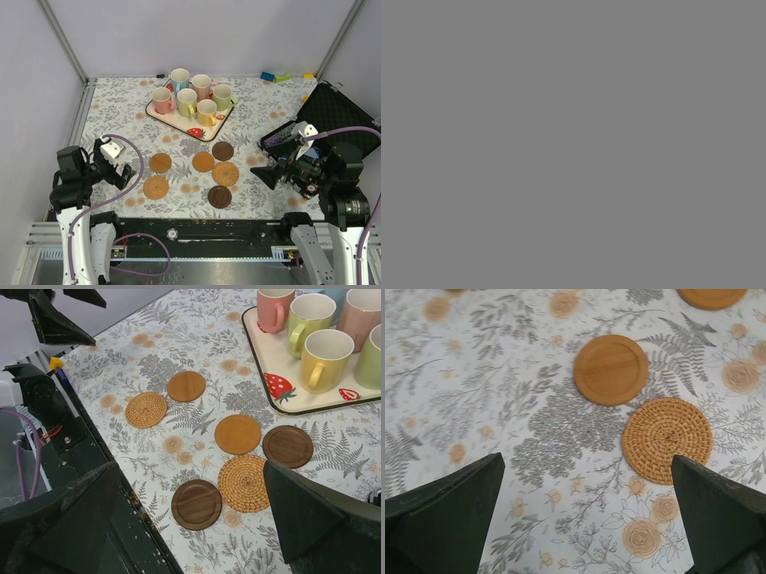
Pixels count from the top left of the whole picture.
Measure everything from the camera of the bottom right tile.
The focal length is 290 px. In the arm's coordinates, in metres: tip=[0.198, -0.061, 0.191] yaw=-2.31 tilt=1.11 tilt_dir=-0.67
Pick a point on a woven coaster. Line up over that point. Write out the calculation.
Woven coaster: at (667, 431)
Spot straight below the gripper: (608, 478)
Offset right in the picture ≈ 0.068 m
Offset up in the picture ≈ 0.052 m
Picture right, in the arm's axes = (cos(yaw), sin(yaw)) = (cos(-2.31), sin(-2.31)) = (-0.674, -0.739)
Picture up, in the arm's axes = (-sin(yaw), cos(yaw)) = (0.739, -0.674)
Move = offset right × picture right + offset up × picture up = 0.068 × (-0.674, -0.739) + 0.052 × (0.739, -0.674) = (-0.007, -0.085) m
Target = tip + move = (0.198, -0.061) + (-0.007, -0.085) = (0.191, -0.146) m
Distance to move = √((-0.007)² + (-0.085)²) = 0.085 m
Lined up to begin with (within 0.02 m)? 0.085 ≥ 0.02, so no
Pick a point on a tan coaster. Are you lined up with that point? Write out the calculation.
Tan coaster: at (610, 369)
Spot straight below the gripper: (608, 478)
Offset right in the picture ≈ 0.005 m
Offset up in the picture ≈ 0.129 m
Picture right, in the arm's axes = (cos(yaw), sin(yaw)) = (cos(-2.31), sin(-2.31)) = (-0.674, -0.739)
Picture up, in the arm's axes = (-sin(yaw), cos(yaw)) = (0.739, -0.674)
Move = offset right × picture right + offset up × picture up = 0.005 × (-0.674, -0.739) + 0.129 × (0.739, -0.674) = (0.092, -0.091) m
Target = tip + move = (0.198, -0.061) + (0.092, -0.091) = (0.290, -0.152) m
Distance to move = √(0.092² + (-0.091)²) = 0.129 m
Lined up (within 0.02 m)? 0.129 ≥ 0.02, so no
